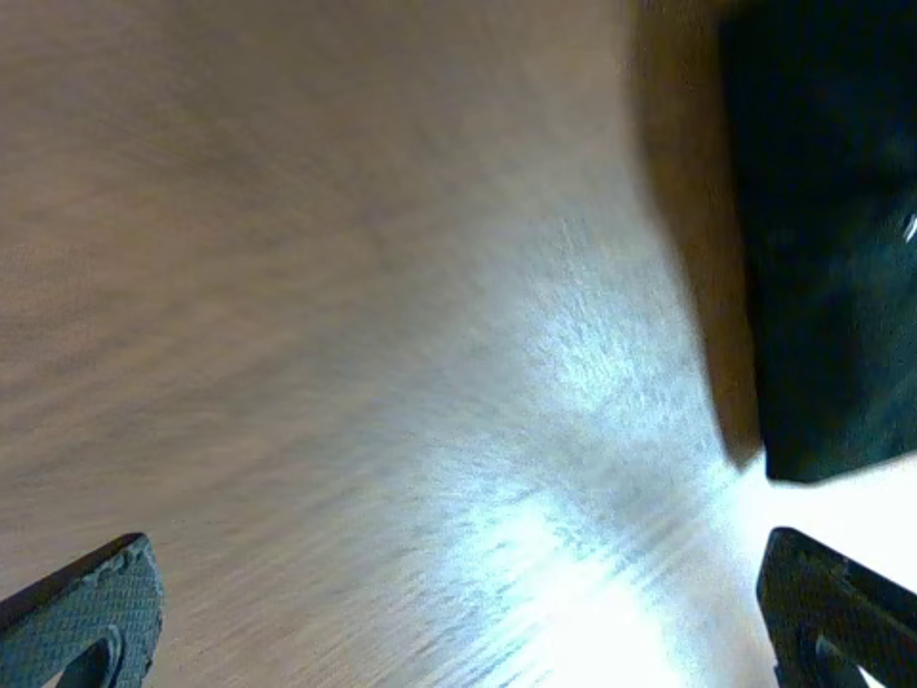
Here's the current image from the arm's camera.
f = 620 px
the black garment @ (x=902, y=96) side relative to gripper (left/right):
right
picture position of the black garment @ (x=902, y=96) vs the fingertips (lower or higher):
higher
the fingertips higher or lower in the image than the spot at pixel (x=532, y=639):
higher
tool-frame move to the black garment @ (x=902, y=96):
right: 15.5 cm, up: 5.6 cm, forward: 16.3 cm
